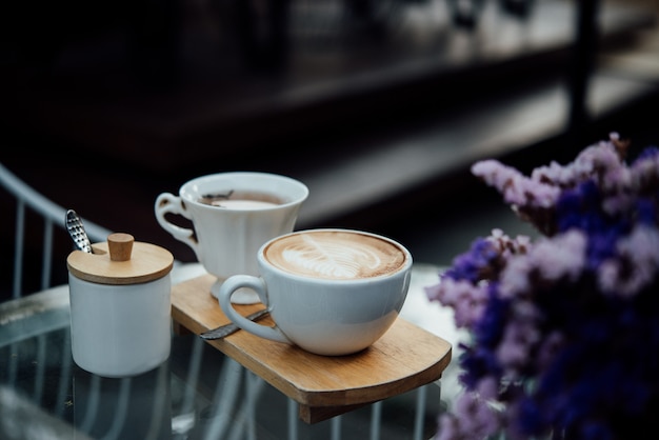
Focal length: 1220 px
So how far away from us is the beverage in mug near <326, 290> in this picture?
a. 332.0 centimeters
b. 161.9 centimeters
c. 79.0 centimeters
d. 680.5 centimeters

c

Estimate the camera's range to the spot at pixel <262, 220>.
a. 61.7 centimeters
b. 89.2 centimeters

b

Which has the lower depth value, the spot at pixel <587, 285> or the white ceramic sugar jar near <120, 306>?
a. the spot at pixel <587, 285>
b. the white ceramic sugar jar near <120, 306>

a

